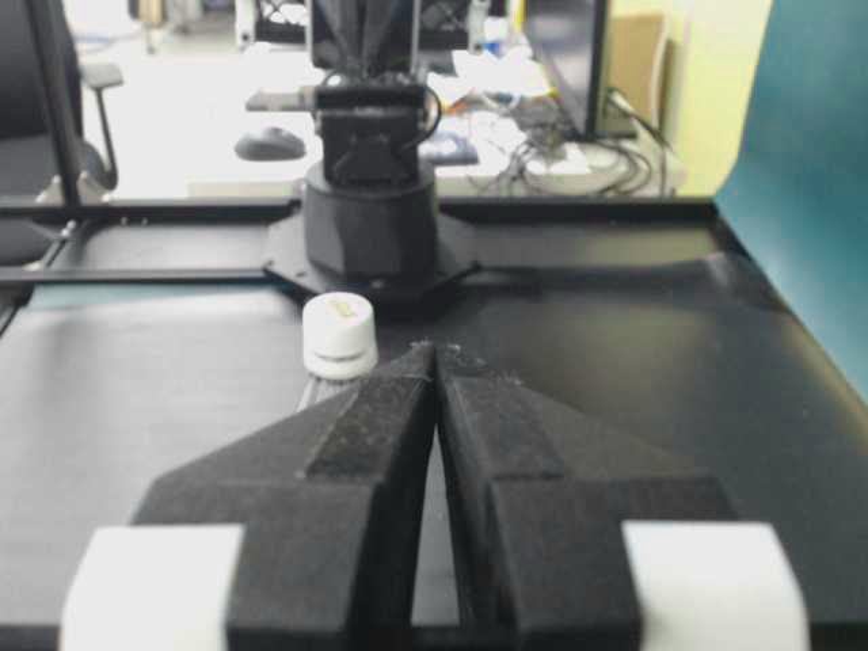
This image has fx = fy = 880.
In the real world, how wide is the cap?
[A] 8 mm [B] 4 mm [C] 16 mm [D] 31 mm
D
